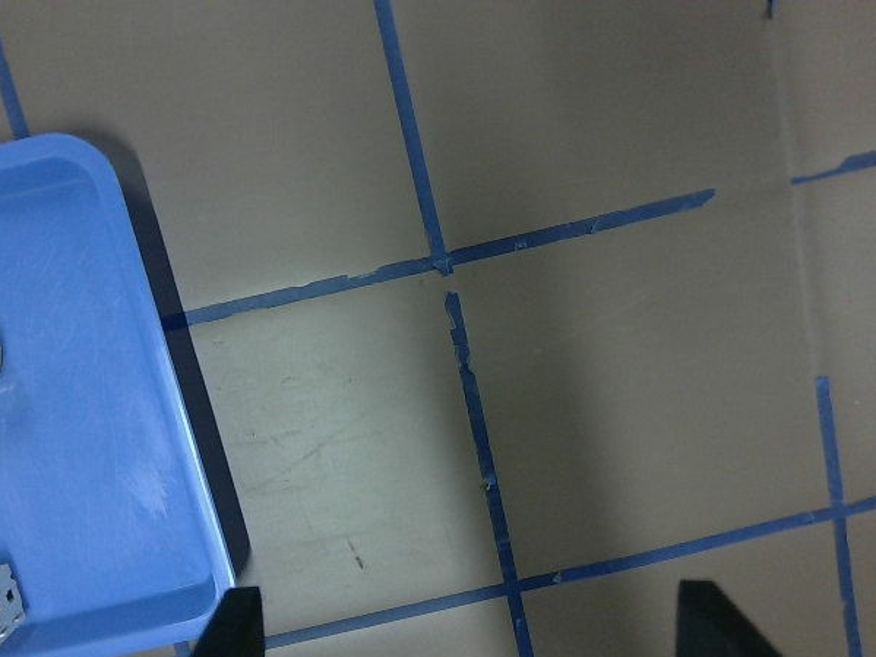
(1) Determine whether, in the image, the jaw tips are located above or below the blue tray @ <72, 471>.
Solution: Below
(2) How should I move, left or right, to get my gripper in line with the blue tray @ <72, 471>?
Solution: Left
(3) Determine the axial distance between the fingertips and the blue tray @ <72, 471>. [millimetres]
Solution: Around 297mm
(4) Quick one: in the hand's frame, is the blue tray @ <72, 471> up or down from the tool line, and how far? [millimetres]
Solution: Down by 55mm
